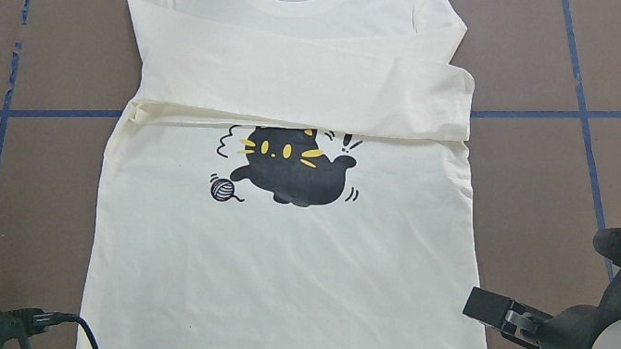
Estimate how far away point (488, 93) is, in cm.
91.4
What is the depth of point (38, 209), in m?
0.84
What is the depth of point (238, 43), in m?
0.93
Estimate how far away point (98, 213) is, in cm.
84.5
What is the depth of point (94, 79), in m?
0.91
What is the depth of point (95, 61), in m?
0.93
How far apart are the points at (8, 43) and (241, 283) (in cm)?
49.4
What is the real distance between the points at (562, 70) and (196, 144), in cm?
53.1
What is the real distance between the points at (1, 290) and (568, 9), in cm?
88.1
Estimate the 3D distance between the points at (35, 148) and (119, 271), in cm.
21.1
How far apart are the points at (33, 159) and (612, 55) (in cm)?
82.3
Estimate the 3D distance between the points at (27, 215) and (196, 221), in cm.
21.8
